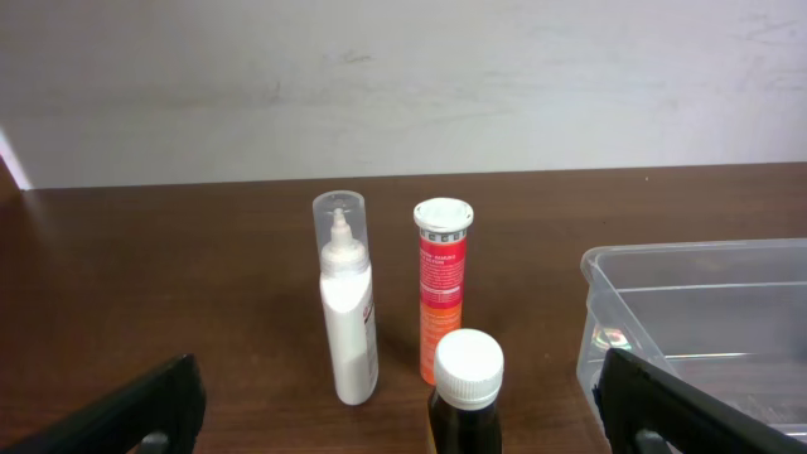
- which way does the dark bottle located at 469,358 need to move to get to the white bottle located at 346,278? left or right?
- left
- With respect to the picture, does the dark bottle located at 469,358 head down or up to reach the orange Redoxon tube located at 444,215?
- up
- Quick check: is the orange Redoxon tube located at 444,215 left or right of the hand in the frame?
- right
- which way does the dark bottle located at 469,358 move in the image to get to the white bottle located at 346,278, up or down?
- up
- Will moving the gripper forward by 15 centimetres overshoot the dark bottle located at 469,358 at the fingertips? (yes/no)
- yes
